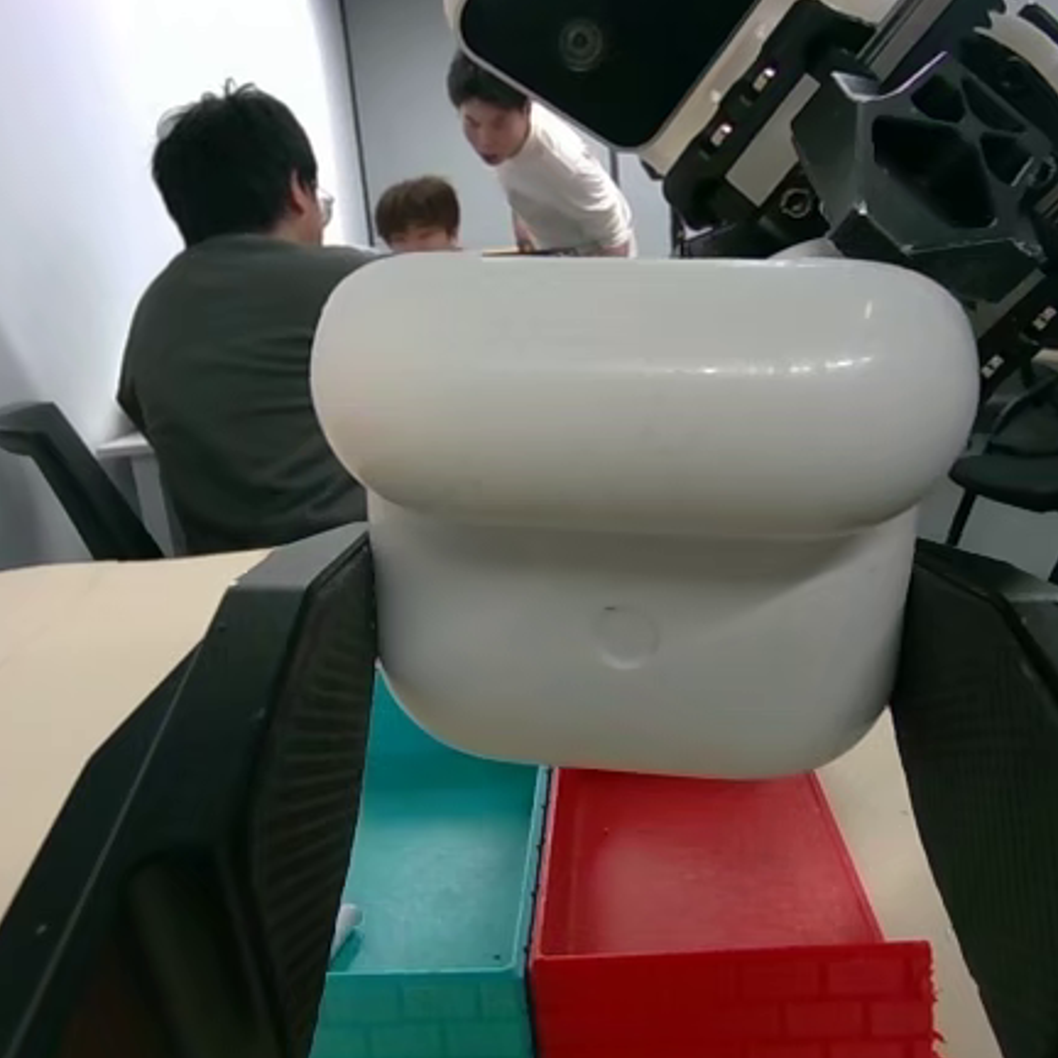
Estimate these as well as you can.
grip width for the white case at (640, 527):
5.0 cm
